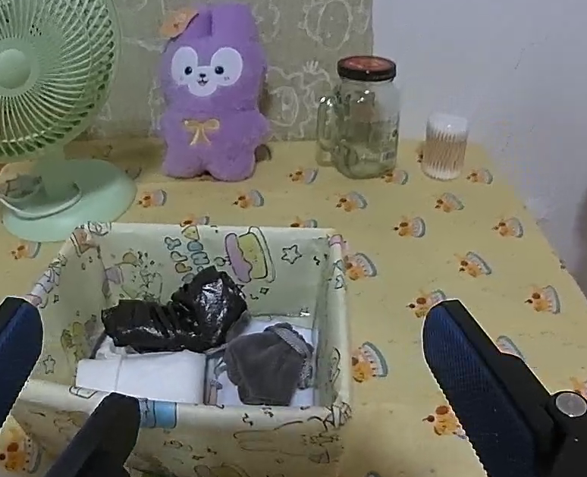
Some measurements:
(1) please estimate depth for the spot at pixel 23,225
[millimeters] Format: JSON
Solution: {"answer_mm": 472}
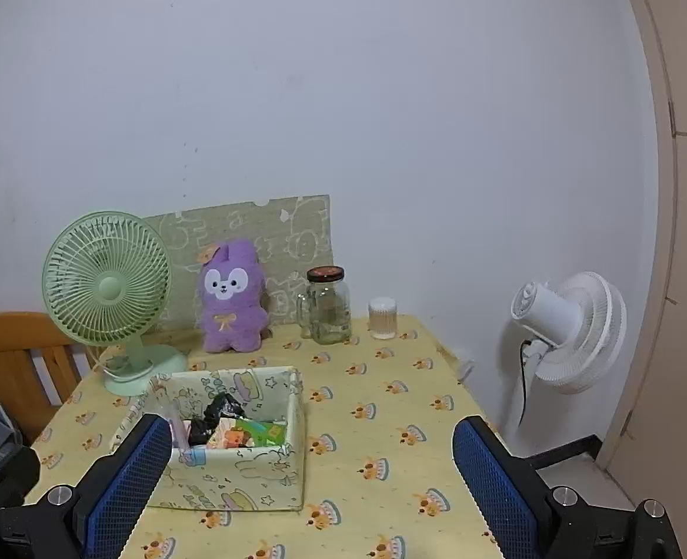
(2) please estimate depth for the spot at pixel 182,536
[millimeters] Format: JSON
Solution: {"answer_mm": 278}
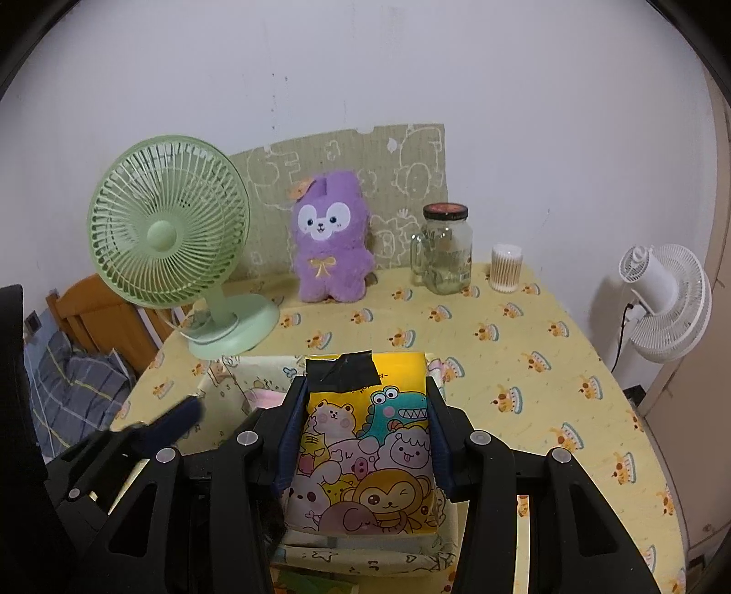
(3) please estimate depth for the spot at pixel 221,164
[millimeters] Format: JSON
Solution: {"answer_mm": 255}
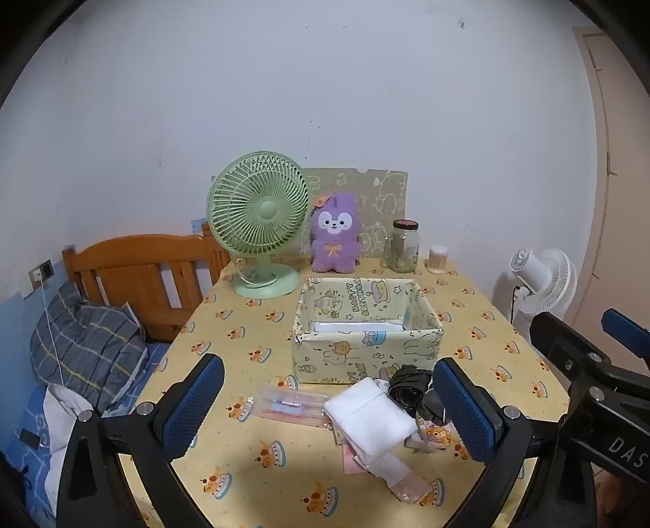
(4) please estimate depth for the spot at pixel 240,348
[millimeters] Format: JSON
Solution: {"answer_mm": 410}
